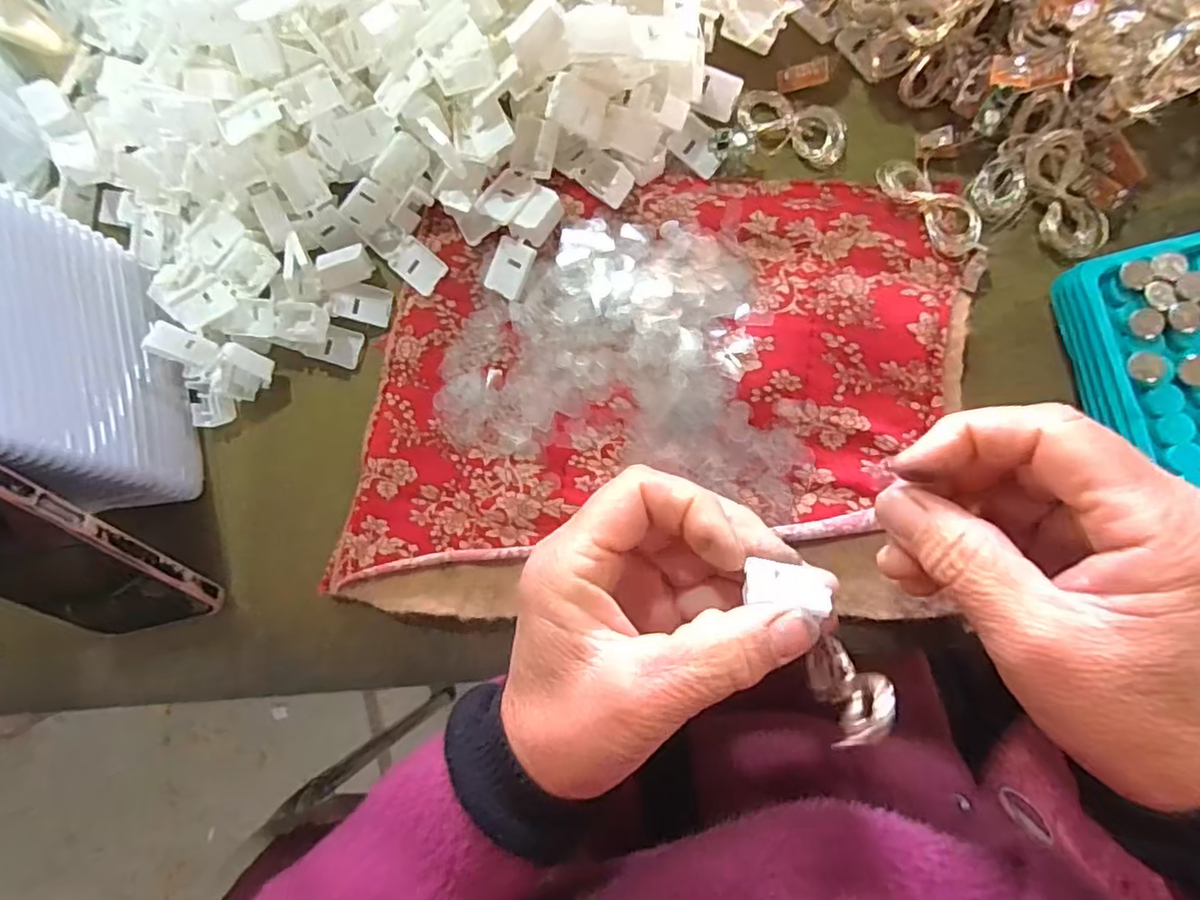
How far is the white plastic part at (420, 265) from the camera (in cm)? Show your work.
Opposite edges: (395, 247), (437, 284)
Real span ≈ 2.8 cm
Apparent span = √((437 - 395)² + (284 - 247)²) = 56 px
Focal length ≈ 610 px
Distance from the camera = focal length · real span / apparent span = 610 · 2.8 / 56 = 30.5 cm
